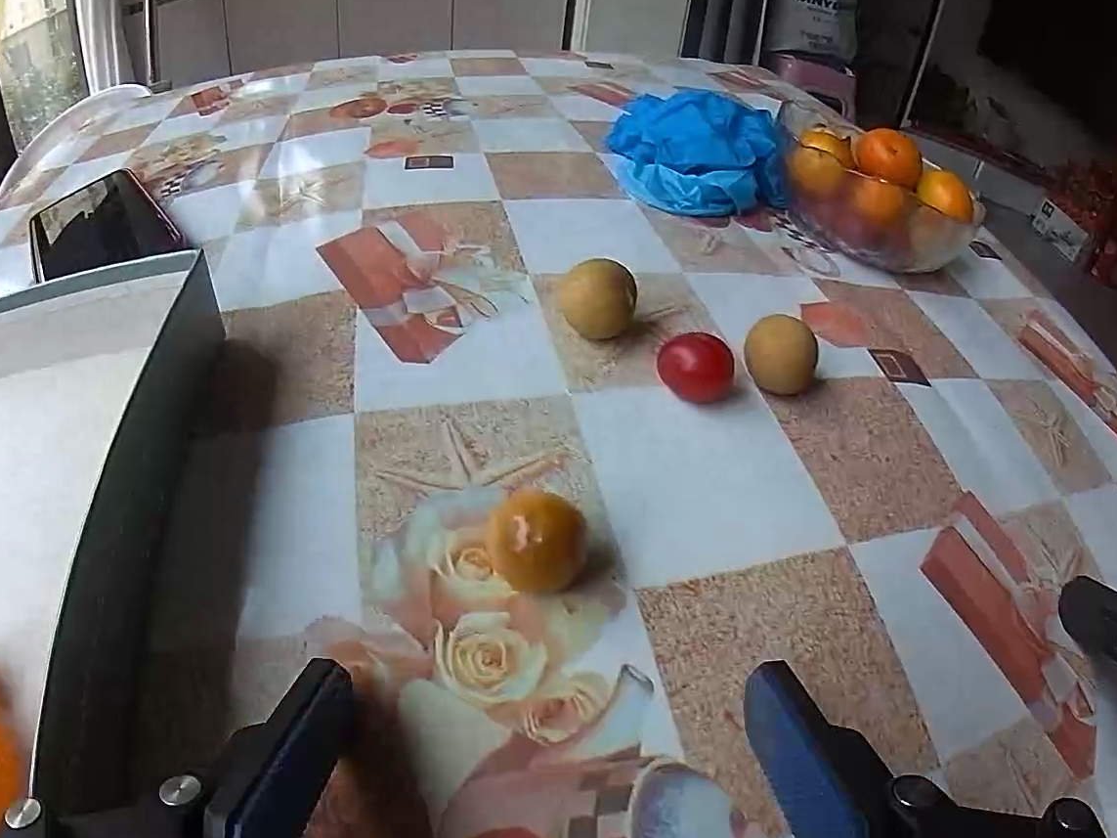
[request] Of the grey tray seen at 138,463 and the red tomato seen at 696,367, which lies nearer to the camera?
[reply] the grey tray
[request] From the checked tablecloth seen at 699,473, how far is the grey tray seen at 138,463, in millimeters?
[reply] around 147mm
[request] Please work out how wide the red tomato seen at 696,367 is. Use millimeters.
[reply] around 24mm
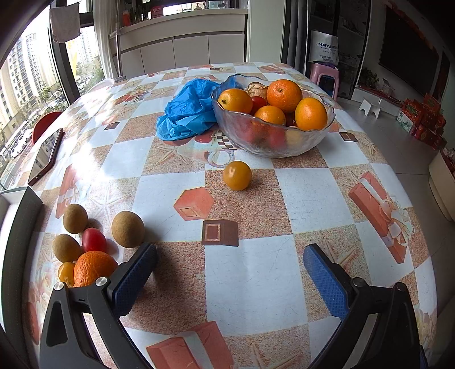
[request] Of the small orange seen at 237,174 and the crumpled blue plastic bag seen at 188,111, which lies nearer to the camera?
[reply] the small orange
[request] From the small orange seen at 237,174, how far is the red tomato seen at 94,240, in millimeters?
[reply] around 121mm
[request] Please work out how wide the small orange seen at 237,174 is. Use millimeters.
[reply] around 23mm
